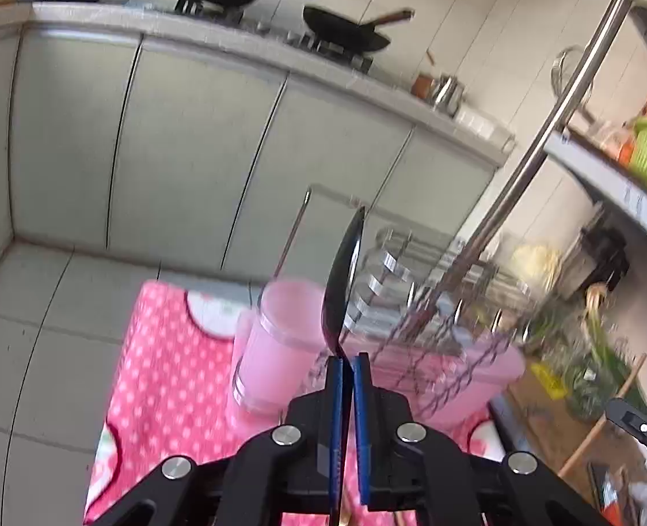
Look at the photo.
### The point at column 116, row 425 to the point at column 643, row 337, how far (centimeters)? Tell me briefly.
99.3 centimeters or so.

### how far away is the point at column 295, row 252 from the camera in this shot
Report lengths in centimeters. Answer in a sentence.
Its depth is about 116.9 centimeters.

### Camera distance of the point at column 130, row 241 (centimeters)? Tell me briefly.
About 100.1 centimeters from the camera.

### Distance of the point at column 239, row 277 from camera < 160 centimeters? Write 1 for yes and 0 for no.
1

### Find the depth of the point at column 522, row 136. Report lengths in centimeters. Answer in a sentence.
The point at column 522, row 136 sits about 102.4 centimeters away.

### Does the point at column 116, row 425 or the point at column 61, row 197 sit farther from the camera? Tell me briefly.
The point at column 61, row 197.

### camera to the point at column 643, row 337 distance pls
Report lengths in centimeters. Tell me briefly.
Around 56.6 centimeters.

